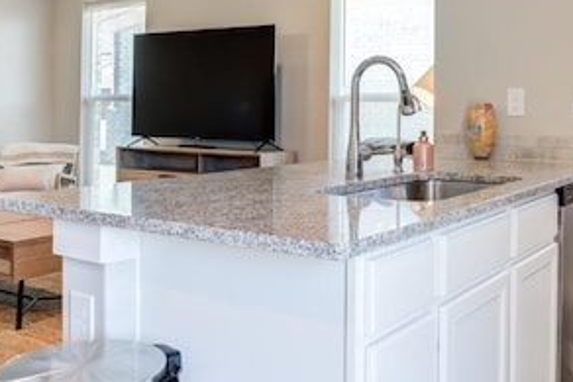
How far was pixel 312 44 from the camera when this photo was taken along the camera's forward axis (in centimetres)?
504

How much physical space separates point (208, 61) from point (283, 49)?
0.62m

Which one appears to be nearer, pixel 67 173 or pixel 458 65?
pixel 458 65

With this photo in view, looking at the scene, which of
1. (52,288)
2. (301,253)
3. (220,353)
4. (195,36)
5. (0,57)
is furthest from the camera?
(0,57)

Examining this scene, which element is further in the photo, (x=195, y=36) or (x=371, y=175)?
(x=195, y=36)

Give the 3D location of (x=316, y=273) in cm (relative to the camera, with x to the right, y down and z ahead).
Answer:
(7, 16, 138)

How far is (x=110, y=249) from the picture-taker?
1.68m

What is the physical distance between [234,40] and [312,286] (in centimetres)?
412

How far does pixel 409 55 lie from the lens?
14.8 feet

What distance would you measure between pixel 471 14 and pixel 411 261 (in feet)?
6.34

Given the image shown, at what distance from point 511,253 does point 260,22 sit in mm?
3819

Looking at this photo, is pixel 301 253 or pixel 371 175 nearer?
pixel 301 253

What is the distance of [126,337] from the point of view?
5.76ft

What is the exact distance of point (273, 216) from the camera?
5.11ft

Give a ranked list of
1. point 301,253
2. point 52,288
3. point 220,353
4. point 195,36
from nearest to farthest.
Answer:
1. point 301,253
2. point 220,353
3. point 52,288
4. point 195,36

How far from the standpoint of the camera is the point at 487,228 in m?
1.79

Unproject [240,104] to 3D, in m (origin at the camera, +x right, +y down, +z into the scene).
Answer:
(-0.34, -0.67, 5.24)

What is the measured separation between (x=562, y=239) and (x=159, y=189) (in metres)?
1.41

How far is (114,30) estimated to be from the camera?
653 cm

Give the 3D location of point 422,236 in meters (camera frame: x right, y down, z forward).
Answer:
(0.31, 0.10, 1.51)

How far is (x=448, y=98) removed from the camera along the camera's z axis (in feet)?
10.4

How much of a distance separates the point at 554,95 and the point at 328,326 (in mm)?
1947

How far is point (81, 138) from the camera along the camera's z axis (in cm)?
685
